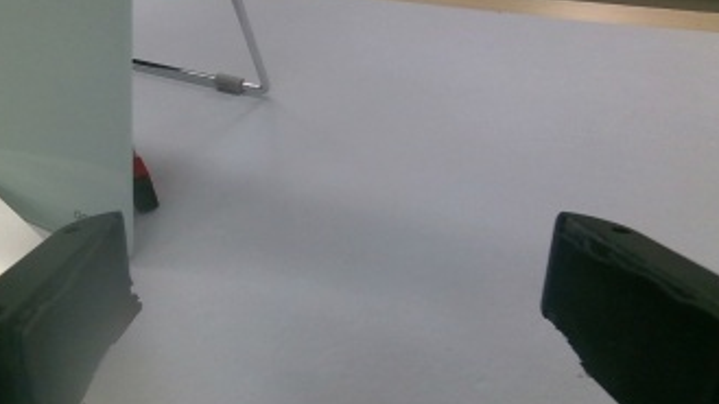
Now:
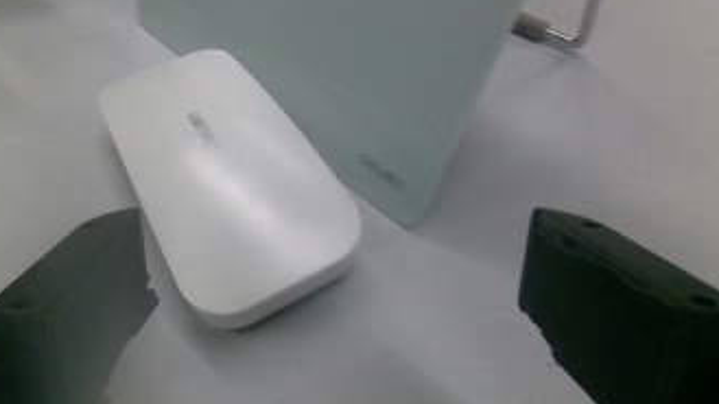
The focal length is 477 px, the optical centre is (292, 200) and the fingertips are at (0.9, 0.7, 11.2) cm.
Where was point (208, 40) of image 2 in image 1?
out of view
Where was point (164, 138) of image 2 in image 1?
out of view
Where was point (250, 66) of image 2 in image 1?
out of view
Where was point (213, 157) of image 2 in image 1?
out of view
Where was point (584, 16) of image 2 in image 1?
[256, 67]
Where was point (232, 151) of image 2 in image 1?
out of view
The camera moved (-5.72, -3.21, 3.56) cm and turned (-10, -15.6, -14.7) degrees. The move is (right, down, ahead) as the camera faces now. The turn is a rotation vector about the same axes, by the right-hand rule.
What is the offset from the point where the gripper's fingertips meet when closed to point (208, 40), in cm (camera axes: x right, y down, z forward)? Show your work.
Same point in image 1: out of view, so can't triangulate
Estimated depth ≈ 23.6 cm
Right of the camera = (x − centre x) × depth / focal length = (208 − 292) × 23.6 / 477 = -4.2 cm
Down from the camera = (y − centre y) × depth / focal length = (40 − 200) × 23.6 / 477 = -7.9 cm
Offset = (right, down, depth) − fingertips = (-4.2, -7.9, 23.6) − (0.9, 0.7, 11.2) = (-5.1, -8.6, 12.4) cm
Is that point where the fingertips would close? no
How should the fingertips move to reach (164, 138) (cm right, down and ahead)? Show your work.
Same point in image 1: out of view, so can't triangulate
Estimated depth ≈ 18.0 cm
Right of the camera = (x − centre x) × depth / focal length = (164 − 292) × 18.0 / 477 = -4.8 cm
Down from the camera = (y − centre y) × depth / focal length = (138 − 200) × 18.0 / 477 = -2.3 cm
Offset = (right, down, depth) − fingertips = (-4.8, -2.3, 18.0) − (0.9, 0.7, 11.2) = (-5.7, -3.0, 6.8) cm
Is that point where the fingertips would close? no
